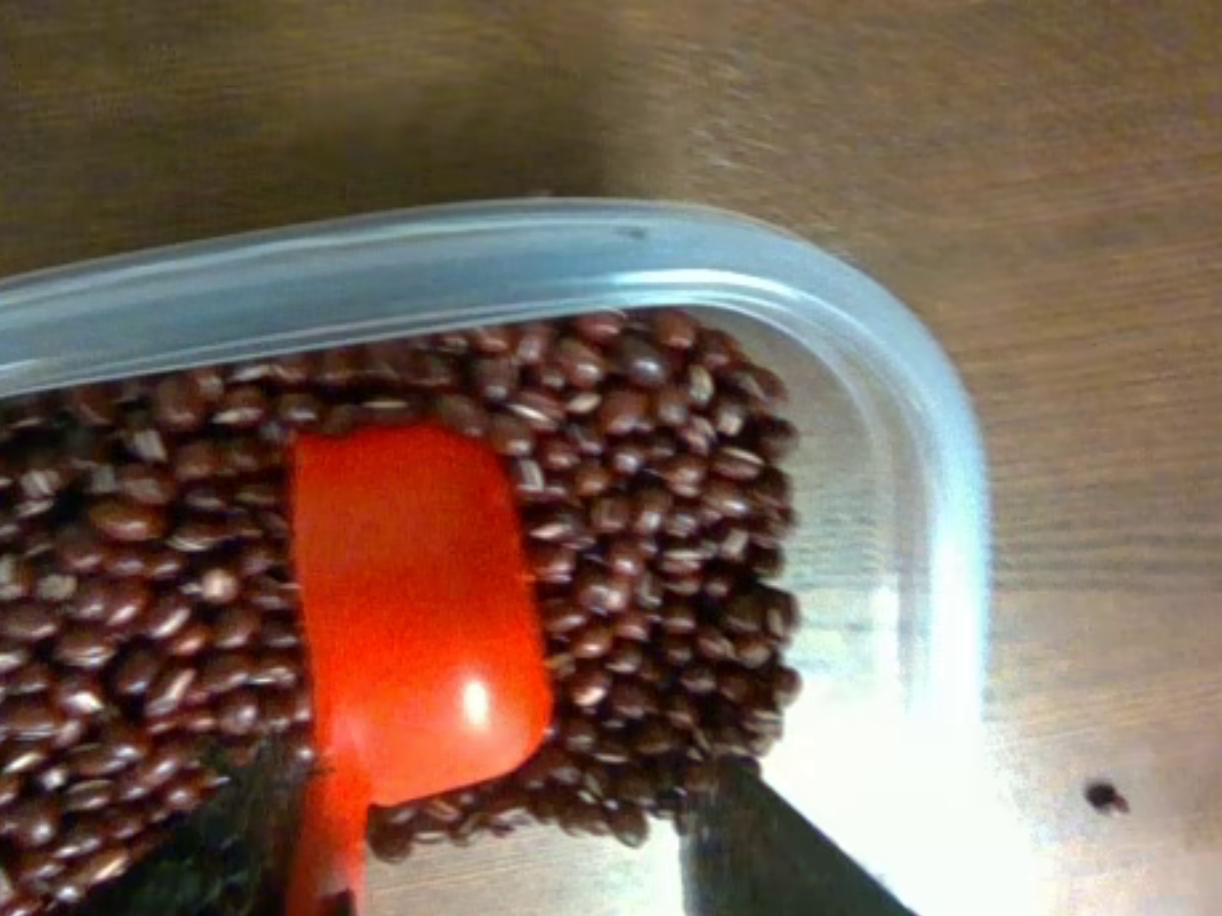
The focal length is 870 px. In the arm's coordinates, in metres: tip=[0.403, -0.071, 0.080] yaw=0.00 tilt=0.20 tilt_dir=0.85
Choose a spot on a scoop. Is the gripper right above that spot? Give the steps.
Scoop: pixel (406, 531)
Spot straight below the gripper: (488, 701)
Error right in the picture: about -0.010 m
Error up in the picture: about 0.021 m
Picture right, in the arm's axes = (cos(yaw), sin(yaw)) = (cos(0.00), sin(0.00)) = (1.000, 0.000)
Picture up, in the arm's axes = (-sin(yaw), cos(yaw)) = (0.000, 1.000)
Move = error right * picture right + error up * picture up = -0.010 * (1.000, 0.000) + 0.021 * (0.000, 1.000) = (-0.010, 0.021) m
Target = tip + move = (0.403, -0.071) + (-0.010, 0.021) = (0.393, -0.050) m
Length of the move = sqrt((-0.010)^2 + 0.021^2) = 0.023 m
Lined up (within 0.02 m)? 0.023 >= 0.02, so no
